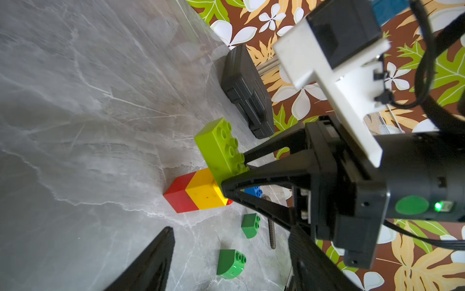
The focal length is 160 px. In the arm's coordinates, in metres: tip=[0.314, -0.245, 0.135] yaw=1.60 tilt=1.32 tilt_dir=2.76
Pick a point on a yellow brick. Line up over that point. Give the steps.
Yellow brick: pixel (202, 189)
Going straight down, the gripper lands at: (119, 249)
Offset right in the image: about 0.035 m
Offset up in the image: about 0.051 m
Image right, in the arm's axes = (cos(yaw), sin(yaw)) = (cos(1.60), sin(1.60)) = (-0.029, 1.000)
Image up, in the arm's axes = (-sin(yaw), cos(yaw)) = (-1.000, -0.029)
Move = offset right * image right + offset up * image up = 0.035 * (-0.029, 1.000) + 0.051 * (-1.000, -0.029) = (-0.052, 0.034) m
New position = tip + move = (0.314, -0.245) + (-0.052, 0.034) = (0.262, -0.211) m
Length of the move = sqrt((-0.052)^2 + 0.034^2) = 0.062 m
Lined up before the move (within 0.02 m)? 0.062 >= 0.02, so no
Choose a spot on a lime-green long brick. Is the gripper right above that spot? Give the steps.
Lime-green long brick: pixel (217, 143)
Going straight down, the gripper lands at: (119, 249)
Offset right in the image: about -0.007 m, ignoring height (the point only appears right of the landing spot because of the viewpoint)
Offset up in the image: about 0.062 m
Image right, in the arm's axes = (cos(yaw), sin(yaw)) = (cos(1.60), sin(1.60)) = (-0.029, 1.000)
Image up, in the arm's axes = (-sin(yaw), cos(yaw)) = (-1.000, -0.029)
Move = offset right * image right + offset up * image up = -0.007 * (-0.029, 1.000) + 0.062 * (-1.000, -0.029) = (-0.062, -0.009) m
New position = tip + move = (0.314, -0.245) + (-0.062, -0.009) = (0.252, -0.254) m
Length of the move = sqrt((-0.062)^2 + (-0.009)^2) = 0.063 m
Lined up (within 0.02 m)? 0.063 >= 0.02, so no
